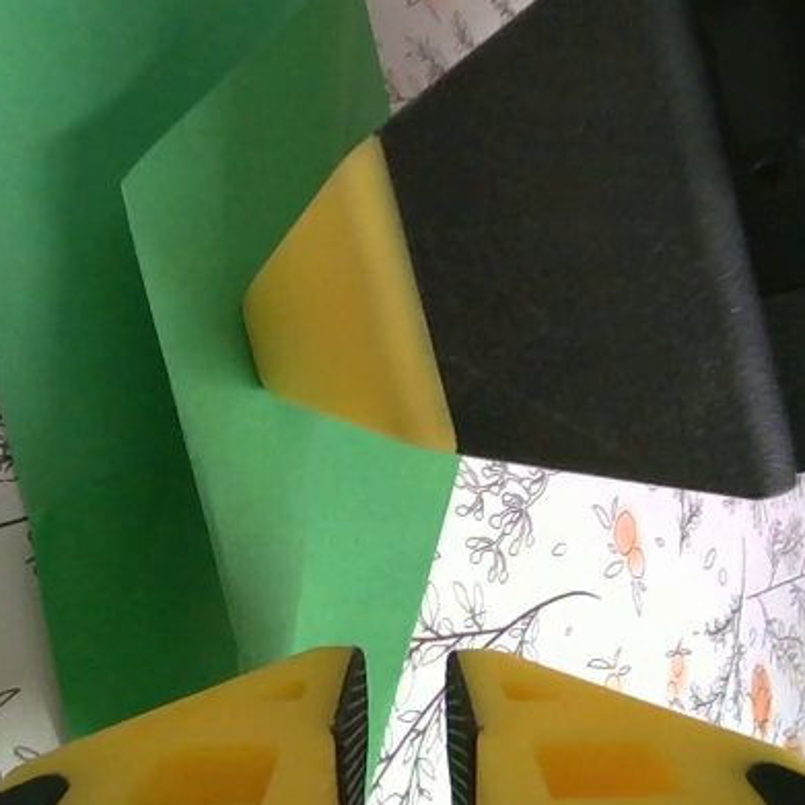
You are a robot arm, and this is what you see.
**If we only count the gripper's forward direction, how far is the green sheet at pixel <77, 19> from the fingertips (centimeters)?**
Estimated 6.6 centimetres.

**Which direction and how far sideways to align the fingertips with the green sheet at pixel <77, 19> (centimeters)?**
Best guess: 5.1 centimetres to the left.

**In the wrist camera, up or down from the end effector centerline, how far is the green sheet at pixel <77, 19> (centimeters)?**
7.0 centimetres up.

